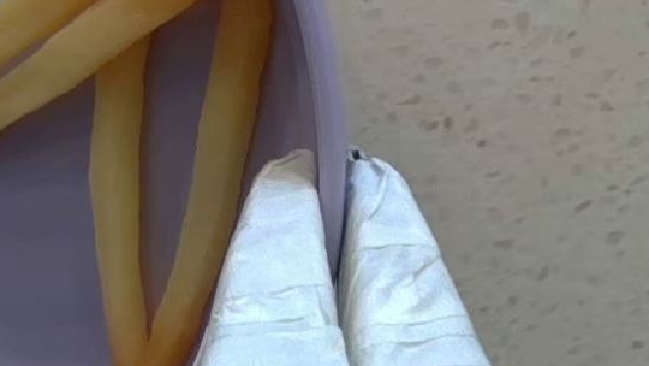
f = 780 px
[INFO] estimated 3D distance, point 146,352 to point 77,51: 68 millimeters
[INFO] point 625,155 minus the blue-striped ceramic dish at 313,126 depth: Not in this picture
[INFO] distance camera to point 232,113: 154 millimeters
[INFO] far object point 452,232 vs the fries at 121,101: Point 452,232
